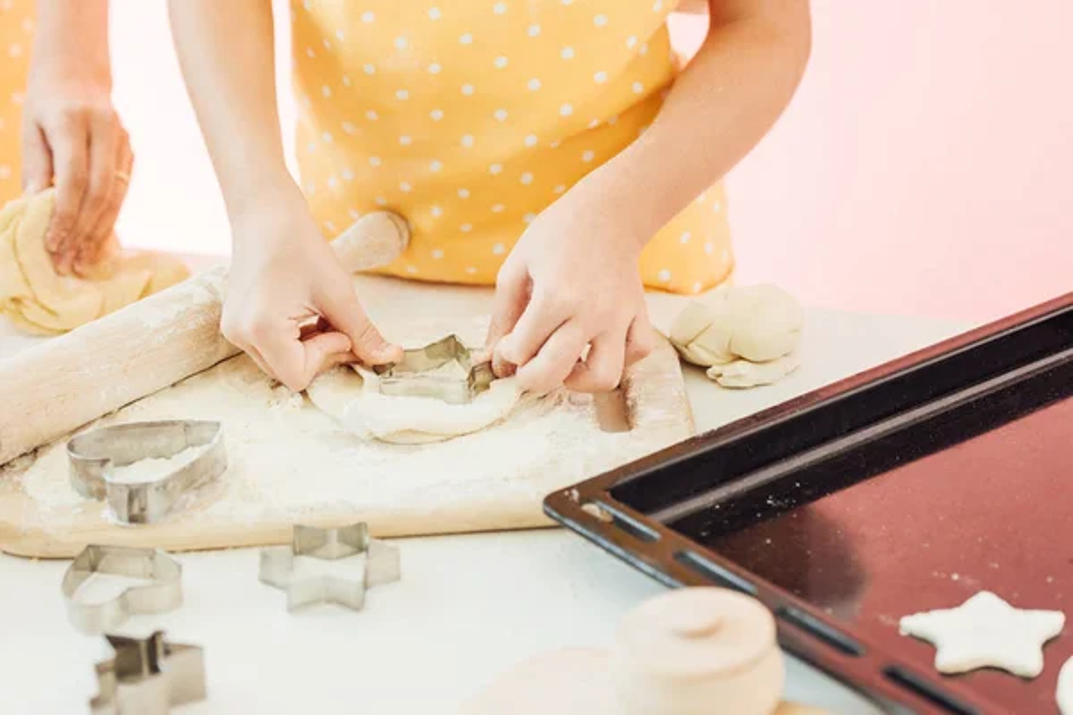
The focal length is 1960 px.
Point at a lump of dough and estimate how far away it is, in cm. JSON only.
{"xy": [406, 412], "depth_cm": 103.7}
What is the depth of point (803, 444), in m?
1.003
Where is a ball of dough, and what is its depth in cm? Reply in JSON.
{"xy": [739, 326], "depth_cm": 112.4}
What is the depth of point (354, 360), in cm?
112.0
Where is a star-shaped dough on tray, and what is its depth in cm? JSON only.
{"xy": [986, 635], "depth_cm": 84.8}
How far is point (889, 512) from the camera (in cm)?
95.1
